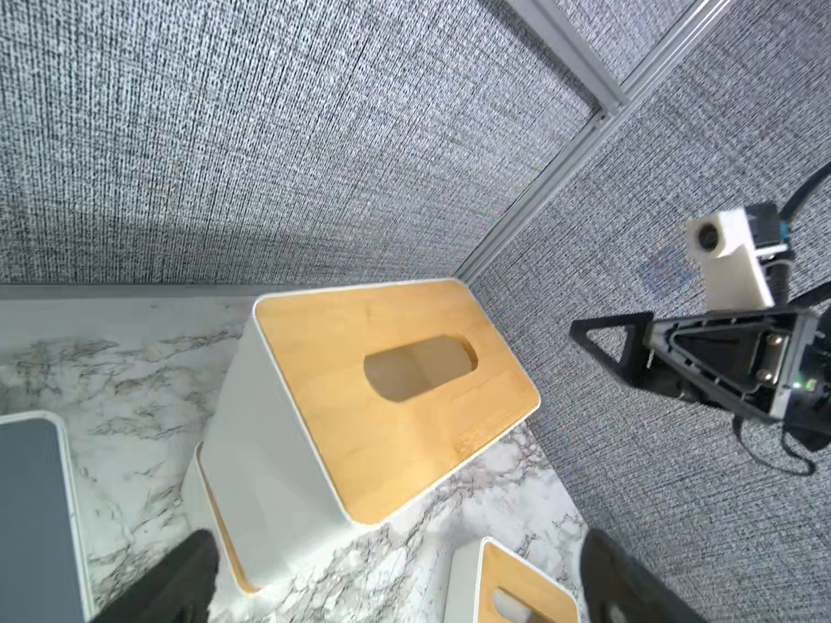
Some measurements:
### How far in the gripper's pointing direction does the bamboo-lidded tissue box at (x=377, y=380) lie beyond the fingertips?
12 cm forward.

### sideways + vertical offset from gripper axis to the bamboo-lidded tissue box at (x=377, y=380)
1 cm left, 3 cm down.

